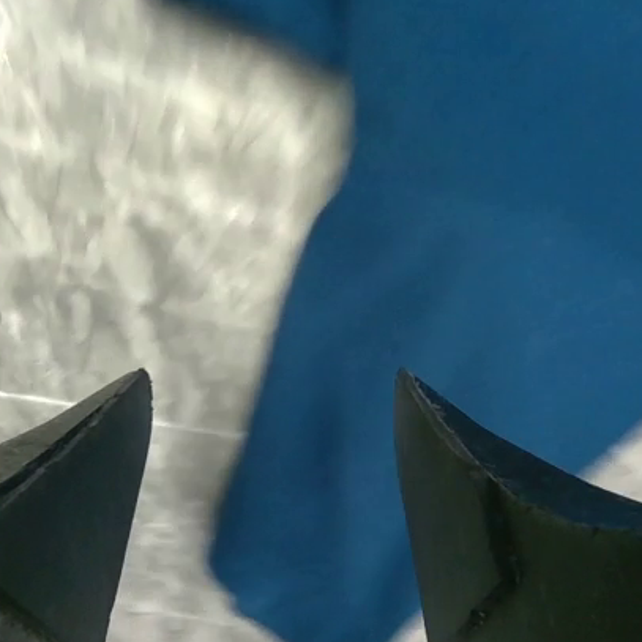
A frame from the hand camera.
Prompt: Pushing the blue fabric near (551, 234) rightward: does that bring it nearer the image centre?
a: yes
b: no
Response: b

Prompt: If I push the blue fabric near (551, 234) from its right side, will it move away from the centre or toward the centre of the photo?
a: toward the centre
b: away from the centre
Response: a

